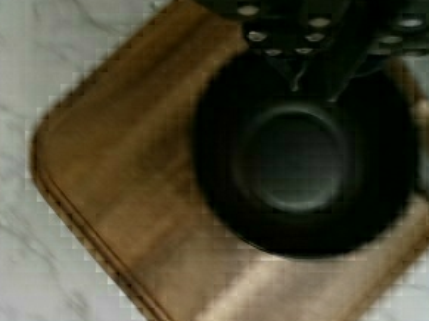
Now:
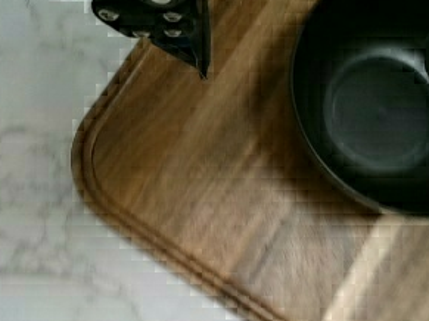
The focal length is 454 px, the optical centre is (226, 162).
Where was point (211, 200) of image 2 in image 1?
[130, 199]
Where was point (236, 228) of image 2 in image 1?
[145, 228]
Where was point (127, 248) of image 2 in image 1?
[59, 220]
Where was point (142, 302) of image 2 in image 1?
[59, 267]
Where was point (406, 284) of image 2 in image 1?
[273, 311]
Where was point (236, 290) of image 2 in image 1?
[133, 279]
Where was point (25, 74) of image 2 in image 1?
[19, 63]
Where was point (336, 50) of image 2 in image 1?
[265, 98]
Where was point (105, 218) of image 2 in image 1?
[46, 194]
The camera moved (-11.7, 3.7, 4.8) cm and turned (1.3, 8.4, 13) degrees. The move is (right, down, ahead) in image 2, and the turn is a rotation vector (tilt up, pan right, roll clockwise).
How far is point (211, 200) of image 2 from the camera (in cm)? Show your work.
Match in image 1: (130, 199)
Lens distortion: small
With the camera's turn undone = (130, 199) rotated by (-1.3, -8.4, -13) degrees = (71, 240)
Disparity in x = 71 - 211 = -140 px
Pixels from centre = 71 - 226 = -155 px
Depth = (focal length × move right - pixels from centre × move ahead) / disparity = (454 × (-11.7) - (-155) × 4.8) / (-140) = (-5311.8 - (-744)) / (-140) = -4567.8 / (-140) = 32.6 cm
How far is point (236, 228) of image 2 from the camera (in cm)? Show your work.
Match in image 1: (145, 228)
Lens distortion: small
With the camera's turn undone = (145, 228) rotated by (-1.3, -8.4, -13) degrees = (93, 266)
Disparity in x = 93 - 236 = -143 px
Pixels from centre = 93 - 226 = -133 px
Depth = (focal length × move right - pixels from centre × move ahead) / disparity = (454 × (-11.7) - (-133) × 4.8) / (-143) = (-5311.8 - (-638.4)) / (-143) = -4673.4 / (-143) = 32.7 cm
